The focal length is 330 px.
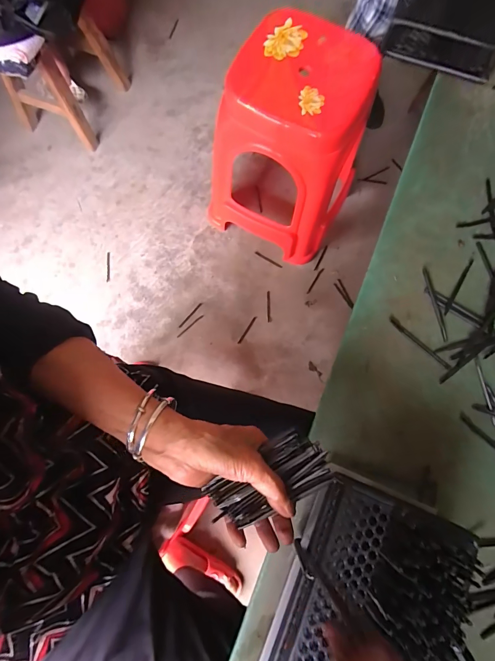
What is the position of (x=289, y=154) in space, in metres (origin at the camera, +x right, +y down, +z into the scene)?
(0.094, -0.388, 0.738)

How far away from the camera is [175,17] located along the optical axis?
1234mm

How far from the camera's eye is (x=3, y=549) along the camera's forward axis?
0.797 feet

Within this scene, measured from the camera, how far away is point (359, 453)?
42.5 centimetres

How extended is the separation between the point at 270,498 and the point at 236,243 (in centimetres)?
93.8

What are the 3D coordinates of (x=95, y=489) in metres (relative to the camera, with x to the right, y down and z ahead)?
(-0.162, 0.169, 0.355)

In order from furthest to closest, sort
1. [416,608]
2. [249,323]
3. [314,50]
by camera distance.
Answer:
[249,323] → [314,50] → [416,608]

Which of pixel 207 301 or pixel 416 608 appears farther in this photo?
pixel 207 301

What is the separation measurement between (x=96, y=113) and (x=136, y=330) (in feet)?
2.728

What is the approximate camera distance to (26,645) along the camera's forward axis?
34.3 cm

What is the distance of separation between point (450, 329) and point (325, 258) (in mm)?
696

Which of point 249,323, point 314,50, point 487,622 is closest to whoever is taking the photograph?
point 487,622

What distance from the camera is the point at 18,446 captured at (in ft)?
0.823

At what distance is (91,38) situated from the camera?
3.510 ft

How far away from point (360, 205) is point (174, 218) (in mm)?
641

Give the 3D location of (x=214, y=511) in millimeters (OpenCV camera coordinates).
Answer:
(-96, 531, 980)

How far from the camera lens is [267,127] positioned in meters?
0.712

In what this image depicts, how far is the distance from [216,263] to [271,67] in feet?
1.800

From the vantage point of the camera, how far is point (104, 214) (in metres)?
1.137

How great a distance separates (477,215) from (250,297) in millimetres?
676

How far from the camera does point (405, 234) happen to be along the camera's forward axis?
489 millimetres

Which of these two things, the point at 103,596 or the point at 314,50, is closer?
the point at 103,596
